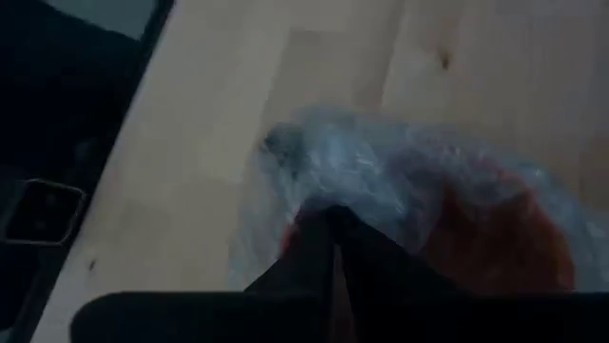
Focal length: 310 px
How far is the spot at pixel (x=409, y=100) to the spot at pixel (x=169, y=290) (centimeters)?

20.8

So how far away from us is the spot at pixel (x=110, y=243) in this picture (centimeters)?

22.2

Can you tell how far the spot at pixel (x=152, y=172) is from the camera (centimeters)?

22.9

